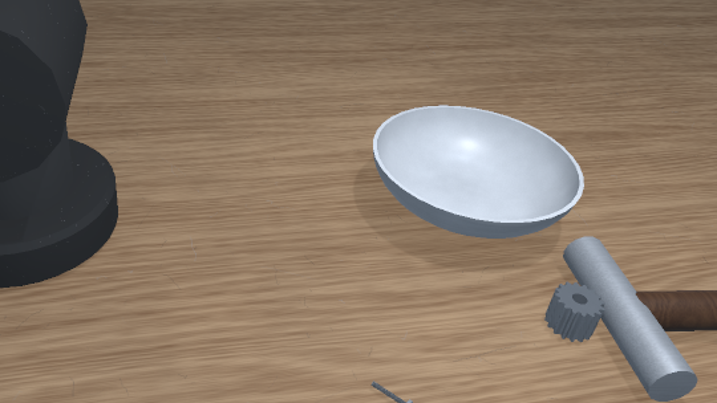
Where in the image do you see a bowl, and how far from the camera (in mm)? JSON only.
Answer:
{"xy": [476, 171], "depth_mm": 568}

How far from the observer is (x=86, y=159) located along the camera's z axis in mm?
458

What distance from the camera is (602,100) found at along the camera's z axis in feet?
2.33

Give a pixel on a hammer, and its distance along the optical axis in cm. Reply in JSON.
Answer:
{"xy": [695, 313], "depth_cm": 44.4}

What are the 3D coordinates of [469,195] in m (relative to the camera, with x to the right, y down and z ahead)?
(0.085, -0.005, 0.540)

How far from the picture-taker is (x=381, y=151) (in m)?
0.53

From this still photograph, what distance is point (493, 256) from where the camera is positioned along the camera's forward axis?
492mm

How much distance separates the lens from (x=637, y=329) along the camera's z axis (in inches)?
16.57

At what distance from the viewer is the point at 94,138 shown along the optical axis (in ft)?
1.77

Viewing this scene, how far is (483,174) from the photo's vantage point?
0.57 m

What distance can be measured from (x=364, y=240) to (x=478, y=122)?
6.40 inches

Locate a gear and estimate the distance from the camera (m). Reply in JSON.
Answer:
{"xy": [574, 312], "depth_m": 0.427}

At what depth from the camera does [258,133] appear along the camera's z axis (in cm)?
57.9

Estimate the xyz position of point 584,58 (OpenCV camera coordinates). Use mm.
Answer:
(253, -162, 789)
